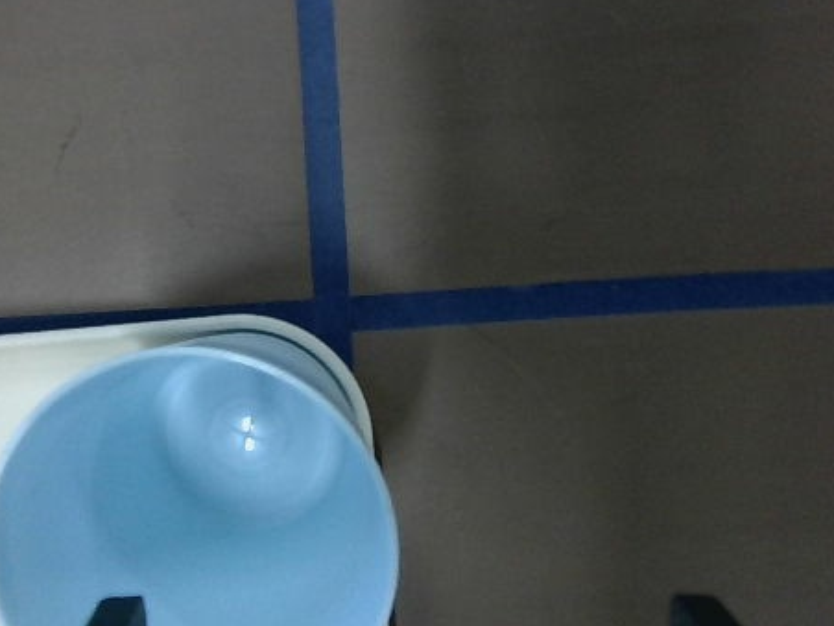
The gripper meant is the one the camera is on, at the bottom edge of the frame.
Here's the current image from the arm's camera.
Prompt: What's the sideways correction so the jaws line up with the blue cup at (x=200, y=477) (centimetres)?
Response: 5.5 centimetres to the left.

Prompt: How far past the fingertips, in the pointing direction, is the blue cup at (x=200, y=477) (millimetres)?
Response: Roughly 81 millimetres.

